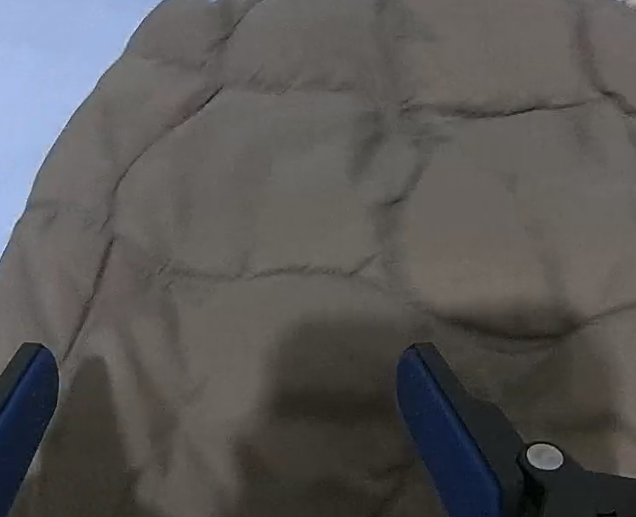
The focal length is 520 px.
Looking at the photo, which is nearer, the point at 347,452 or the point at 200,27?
the point at 347,452

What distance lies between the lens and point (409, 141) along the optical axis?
17.9 cm

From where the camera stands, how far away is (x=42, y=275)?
0.145 m

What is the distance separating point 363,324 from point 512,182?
7.6 cm

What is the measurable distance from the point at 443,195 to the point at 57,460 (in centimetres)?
14.0

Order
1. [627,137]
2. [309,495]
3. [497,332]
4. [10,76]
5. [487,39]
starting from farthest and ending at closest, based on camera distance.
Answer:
[10,76]
[487,39]
[627,137]
[497,332]
[309,495]

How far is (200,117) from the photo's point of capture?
18.9 centimetres

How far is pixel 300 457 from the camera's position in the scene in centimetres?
12.5

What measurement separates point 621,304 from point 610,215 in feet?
0.108

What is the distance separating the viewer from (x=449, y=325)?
15.2 cm

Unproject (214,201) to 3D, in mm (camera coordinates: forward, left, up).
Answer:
(168, 34, 19)

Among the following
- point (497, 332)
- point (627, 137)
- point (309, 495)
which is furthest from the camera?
point (627, 137)

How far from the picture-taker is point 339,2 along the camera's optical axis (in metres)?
0.222

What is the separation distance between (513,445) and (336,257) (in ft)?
0.291

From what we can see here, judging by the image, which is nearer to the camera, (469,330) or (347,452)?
(347,452)

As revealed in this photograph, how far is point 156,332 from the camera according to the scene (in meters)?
0.138

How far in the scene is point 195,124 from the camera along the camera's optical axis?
186 millimetres

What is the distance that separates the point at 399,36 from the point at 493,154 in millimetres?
71

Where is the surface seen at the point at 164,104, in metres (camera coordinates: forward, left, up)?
(0.194, 0.060, 0.061)

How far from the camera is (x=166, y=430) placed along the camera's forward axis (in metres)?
0.123

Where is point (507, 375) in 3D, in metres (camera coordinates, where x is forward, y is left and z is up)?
(0.143, -0.056, -0.034)

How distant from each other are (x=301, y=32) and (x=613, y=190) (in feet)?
0.479

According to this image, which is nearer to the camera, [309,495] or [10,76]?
[309,495]
